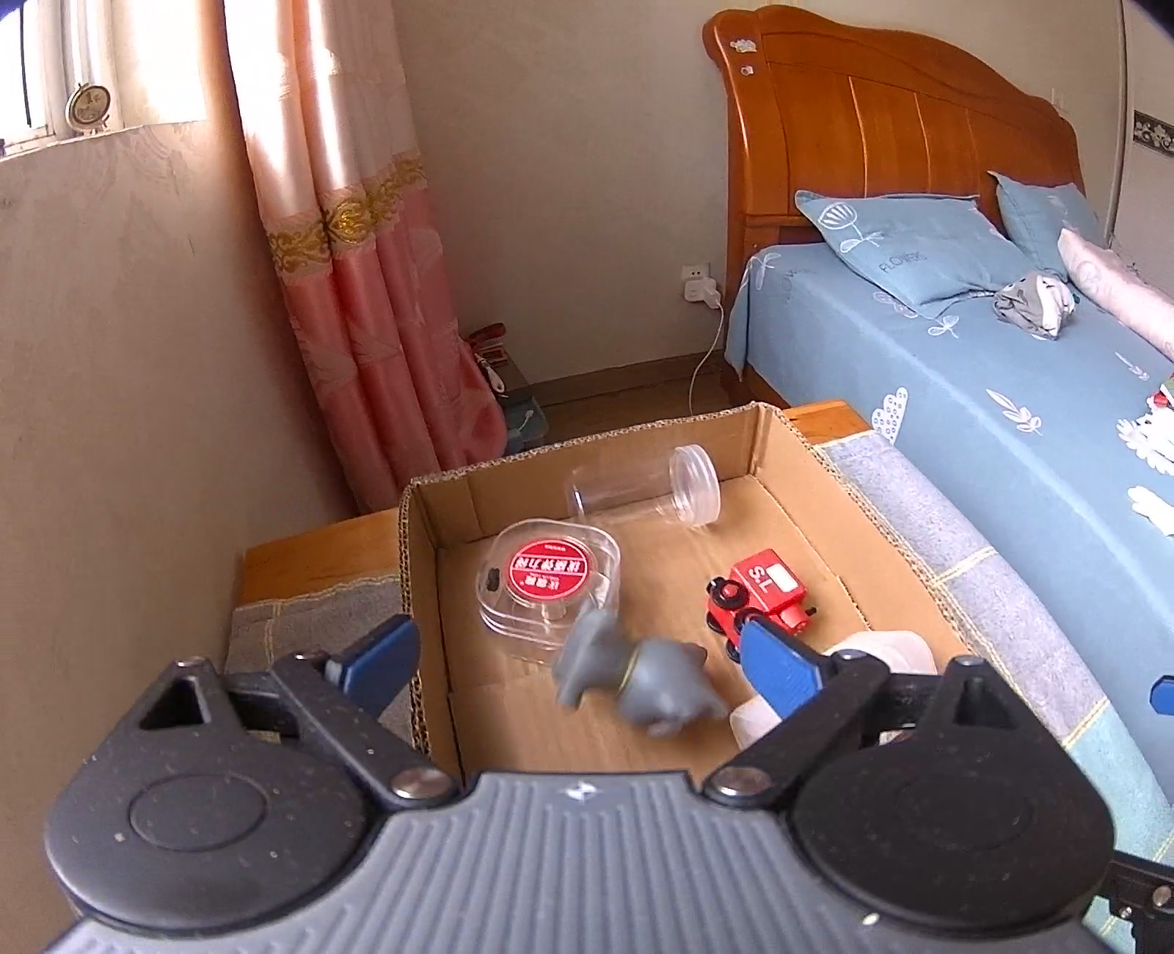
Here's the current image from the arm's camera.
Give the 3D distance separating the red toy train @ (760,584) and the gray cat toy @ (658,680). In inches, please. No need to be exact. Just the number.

3

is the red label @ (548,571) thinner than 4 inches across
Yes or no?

Yes.

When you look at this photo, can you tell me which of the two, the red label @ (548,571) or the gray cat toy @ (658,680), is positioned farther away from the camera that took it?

red label

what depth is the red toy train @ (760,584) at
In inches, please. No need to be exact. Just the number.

11

